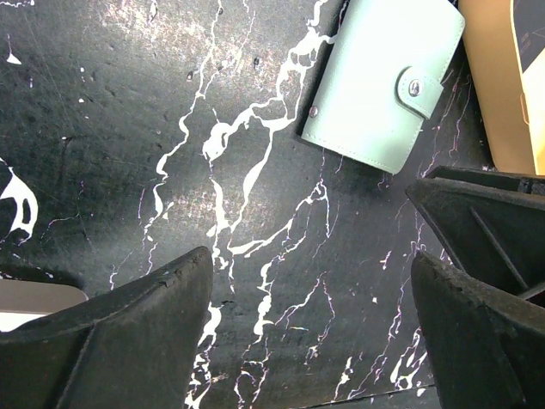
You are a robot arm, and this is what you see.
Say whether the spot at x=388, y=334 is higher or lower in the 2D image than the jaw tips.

lower

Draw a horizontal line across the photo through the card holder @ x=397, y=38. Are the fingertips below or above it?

below

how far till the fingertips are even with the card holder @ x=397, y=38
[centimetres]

12.3

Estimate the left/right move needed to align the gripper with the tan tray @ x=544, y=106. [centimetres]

20.2 right

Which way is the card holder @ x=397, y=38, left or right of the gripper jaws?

right

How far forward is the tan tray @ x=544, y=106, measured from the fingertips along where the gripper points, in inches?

7.6

